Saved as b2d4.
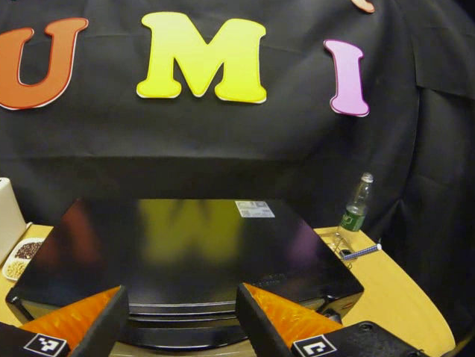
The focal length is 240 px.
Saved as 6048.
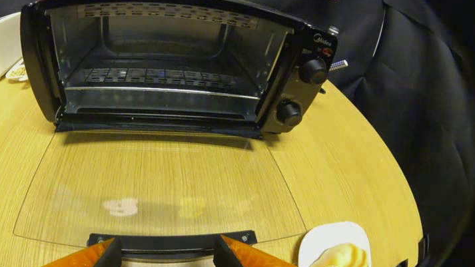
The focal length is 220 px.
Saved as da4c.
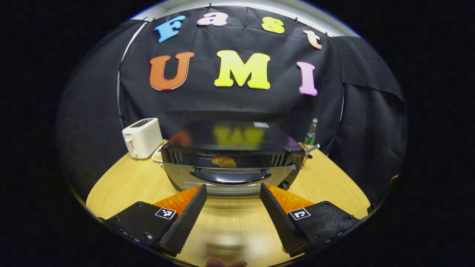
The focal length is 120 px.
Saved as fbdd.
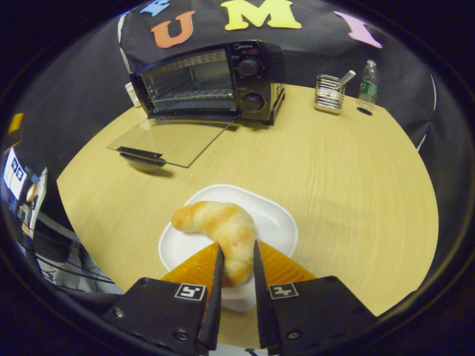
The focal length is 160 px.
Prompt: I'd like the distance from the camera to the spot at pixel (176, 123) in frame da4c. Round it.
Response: ~0.66 metres

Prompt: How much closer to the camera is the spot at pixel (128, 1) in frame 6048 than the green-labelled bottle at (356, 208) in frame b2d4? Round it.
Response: 0.38 metres

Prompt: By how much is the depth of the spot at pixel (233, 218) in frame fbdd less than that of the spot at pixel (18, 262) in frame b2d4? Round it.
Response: 0.14 metres

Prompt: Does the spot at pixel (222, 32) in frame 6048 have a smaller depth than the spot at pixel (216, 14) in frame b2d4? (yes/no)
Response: yes

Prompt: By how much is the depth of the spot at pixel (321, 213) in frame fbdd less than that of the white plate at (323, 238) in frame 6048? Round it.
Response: 0.03 metres

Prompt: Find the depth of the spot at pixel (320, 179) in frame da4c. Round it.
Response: ~0.35 metres

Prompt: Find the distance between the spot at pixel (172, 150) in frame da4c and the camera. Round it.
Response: ~0.22 metres

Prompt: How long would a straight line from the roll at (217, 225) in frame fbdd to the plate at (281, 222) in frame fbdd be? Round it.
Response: ~0.08 metres

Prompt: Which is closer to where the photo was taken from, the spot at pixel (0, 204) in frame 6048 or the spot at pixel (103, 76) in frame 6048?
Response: the spot at pixel (0, 204) in frame 6048

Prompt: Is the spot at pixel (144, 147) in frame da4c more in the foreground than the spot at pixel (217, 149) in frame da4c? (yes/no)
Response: no

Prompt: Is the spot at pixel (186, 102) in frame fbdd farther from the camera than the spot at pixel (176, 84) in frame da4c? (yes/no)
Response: no

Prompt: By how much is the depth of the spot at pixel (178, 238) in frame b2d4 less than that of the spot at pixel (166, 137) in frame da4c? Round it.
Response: 0.46 metres

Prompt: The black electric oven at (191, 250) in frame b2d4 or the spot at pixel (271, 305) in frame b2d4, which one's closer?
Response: the spot at pixel (271, 305) in frame b2d4

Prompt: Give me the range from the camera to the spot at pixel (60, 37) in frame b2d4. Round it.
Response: ~0.38 metres

